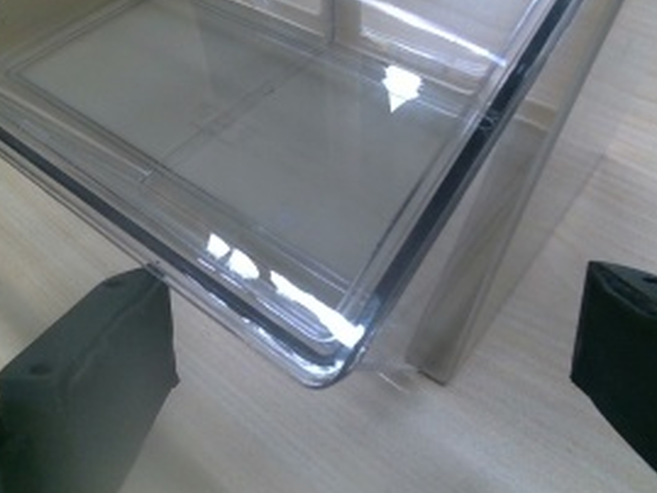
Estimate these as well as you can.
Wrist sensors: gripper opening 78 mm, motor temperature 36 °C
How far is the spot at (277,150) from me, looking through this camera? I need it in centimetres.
Maybe 22.6 centimeters.
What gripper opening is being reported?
The reported gripper opening is 78 mm.
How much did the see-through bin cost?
I can't tell its price from a photo.
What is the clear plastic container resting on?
It is on a pale surface with a wood-like grain.
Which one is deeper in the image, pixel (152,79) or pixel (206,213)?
Pixel (152,79) is further away.
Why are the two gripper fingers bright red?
They aren't red; they're dark, close to black.
